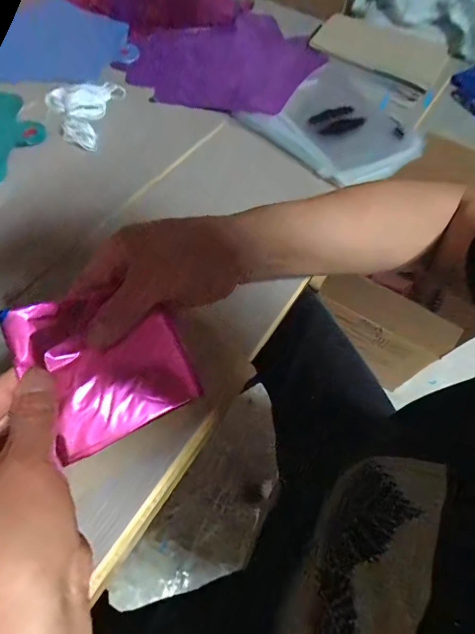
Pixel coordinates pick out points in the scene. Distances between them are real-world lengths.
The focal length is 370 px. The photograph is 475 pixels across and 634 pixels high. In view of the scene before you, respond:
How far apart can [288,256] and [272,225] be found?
2.7 cm

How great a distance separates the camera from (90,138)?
41.7 centimetres

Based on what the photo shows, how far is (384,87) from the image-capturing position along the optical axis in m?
0.516

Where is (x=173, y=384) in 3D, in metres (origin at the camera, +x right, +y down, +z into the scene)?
(-0.047, 0.049, 0.267)

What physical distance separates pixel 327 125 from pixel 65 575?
54.8 cm

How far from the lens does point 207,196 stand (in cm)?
50.0

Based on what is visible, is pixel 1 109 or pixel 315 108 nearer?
pixel 1 109

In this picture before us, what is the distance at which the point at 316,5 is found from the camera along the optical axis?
67.5cm

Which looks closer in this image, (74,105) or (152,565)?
(74,105)

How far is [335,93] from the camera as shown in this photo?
49.2 centimetres

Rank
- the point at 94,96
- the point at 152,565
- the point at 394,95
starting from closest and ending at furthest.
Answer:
the point at 94,96, the point at 394,95, the point at 152,565

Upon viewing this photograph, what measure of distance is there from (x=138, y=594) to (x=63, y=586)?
0.806 m

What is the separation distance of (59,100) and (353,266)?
1.338ft

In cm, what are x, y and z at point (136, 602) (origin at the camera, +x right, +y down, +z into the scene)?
(-21.2, 60.0, 77.9)

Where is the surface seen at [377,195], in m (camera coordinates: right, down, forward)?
(0.120, -0.104, 0.317)

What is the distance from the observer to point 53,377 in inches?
8.75

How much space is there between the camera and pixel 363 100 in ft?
1.609

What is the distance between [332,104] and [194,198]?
0.234 metres

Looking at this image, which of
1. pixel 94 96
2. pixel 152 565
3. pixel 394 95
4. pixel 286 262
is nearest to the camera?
pixel 286 262

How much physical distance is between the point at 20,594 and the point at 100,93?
497 millimetres

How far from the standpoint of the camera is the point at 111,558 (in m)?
0.253

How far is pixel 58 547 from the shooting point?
0.165m

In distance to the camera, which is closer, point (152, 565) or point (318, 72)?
point (318, 72)
